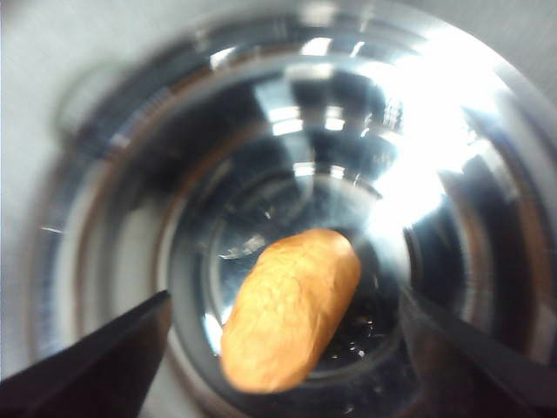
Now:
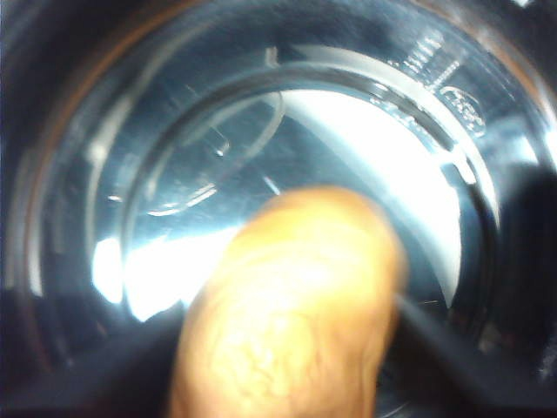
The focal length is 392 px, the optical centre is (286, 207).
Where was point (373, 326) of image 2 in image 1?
[327, 282]
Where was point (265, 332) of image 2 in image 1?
[275, 279]
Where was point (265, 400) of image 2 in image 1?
[274, 308]
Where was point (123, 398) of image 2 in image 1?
on the gripper
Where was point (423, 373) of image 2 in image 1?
on the gripper
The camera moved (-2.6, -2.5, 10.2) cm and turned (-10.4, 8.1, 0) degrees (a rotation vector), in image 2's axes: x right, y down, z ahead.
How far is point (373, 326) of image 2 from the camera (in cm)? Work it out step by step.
Match in image 1: (327, 282)
Lens distortion: small
Corrected for the turn = (327, 282) rotated by (10.4, -8.1, 0) degrees = (271, 210)
Disparity in y = 210 - 326 = -116 px
Pixels from centre = 210 - 207 = 3 px
Depth = (focal length · move down - pixels from centre · move ahead) / disparity = (392 · (-2.5) - 3 · 10.2) / (-116) = (-980 - 30.6) / (-116) = -1010.6 / (-116) = 8.7 cm
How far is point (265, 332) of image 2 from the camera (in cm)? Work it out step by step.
Match in image 1: (275, 279)
Lens distortion: small
Corrected for the turn = (275, 279) rotated by (10.4, -8.1, 0) degrees = (219, 207)
Disparity in y = 207 - 332 = -125 px
Pixels from centre = 207 - 207 = 0 px
Depth = (focal length · move down - pixels from centre · move ahead) / disparity = (392 · (-2.5) - 0 · 10.2) / (-125) = (-980 - 0) / (-125) = -980 / (-125) = 7.8 cm
